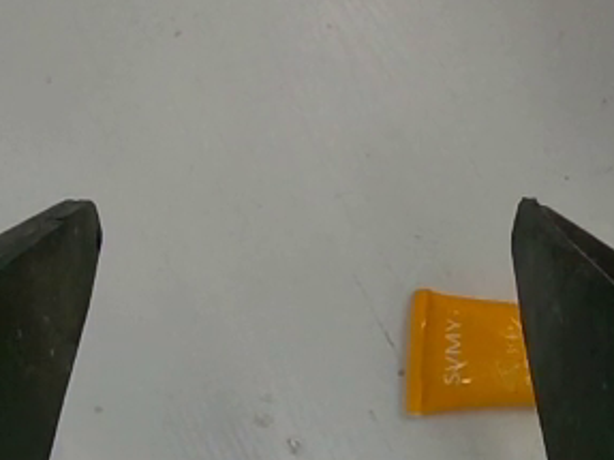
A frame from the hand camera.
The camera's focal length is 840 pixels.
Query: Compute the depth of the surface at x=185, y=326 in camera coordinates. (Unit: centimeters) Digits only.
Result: 35
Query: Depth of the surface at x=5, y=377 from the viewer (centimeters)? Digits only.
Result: 11
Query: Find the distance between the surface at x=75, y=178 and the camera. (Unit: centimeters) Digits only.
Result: 38
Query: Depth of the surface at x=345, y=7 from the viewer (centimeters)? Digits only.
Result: 37
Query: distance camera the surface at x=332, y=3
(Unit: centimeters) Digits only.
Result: 37
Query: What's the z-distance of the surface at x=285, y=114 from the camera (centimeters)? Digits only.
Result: 36
